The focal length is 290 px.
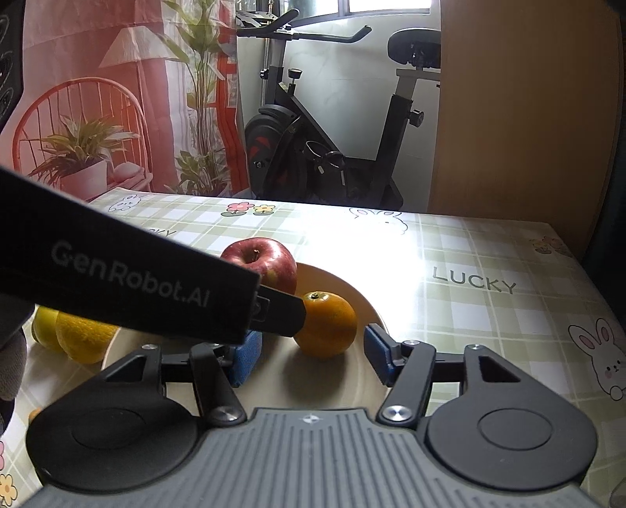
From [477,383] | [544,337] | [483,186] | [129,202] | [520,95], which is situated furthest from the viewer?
[129,202]

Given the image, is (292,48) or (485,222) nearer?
(485,222)

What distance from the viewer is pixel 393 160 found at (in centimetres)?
84.8

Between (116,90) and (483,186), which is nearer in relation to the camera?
(483,186)

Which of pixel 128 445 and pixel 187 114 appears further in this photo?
pixel 187 114

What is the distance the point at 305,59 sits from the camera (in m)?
1.16

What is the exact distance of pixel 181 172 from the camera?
88.9cm

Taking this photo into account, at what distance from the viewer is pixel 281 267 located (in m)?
0.19

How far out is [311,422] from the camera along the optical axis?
0.180 feet

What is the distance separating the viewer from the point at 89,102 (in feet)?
1.69

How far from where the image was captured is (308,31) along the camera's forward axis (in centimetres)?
107.5

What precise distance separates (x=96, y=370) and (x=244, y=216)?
0.27 meters

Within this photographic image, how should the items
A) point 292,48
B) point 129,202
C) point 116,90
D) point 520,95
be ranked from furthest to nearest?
point 292,48, point 116,90, point 129,202, point 520,95

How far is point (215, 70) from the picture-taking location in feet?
2.88

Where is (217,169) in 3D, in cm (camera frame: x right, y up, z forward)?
(-35.1, 34.5, 106.3)

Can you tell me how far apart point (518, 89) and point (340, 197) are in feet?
2.52

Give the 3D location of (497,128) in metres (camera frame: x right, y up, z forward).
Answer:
(0.291, 0.199, 0.348)

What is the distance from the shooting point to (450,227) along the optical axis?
34.2cm

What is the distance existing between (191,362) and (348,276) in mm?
202

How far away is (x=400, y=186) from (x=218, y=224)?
950 mm

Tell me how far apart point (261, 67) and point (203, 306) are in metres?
1.63

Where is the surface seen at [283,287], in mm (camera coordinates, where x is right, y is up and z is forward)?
(-16, -18, 189)

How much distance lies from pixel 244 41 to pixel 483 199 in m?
1.26
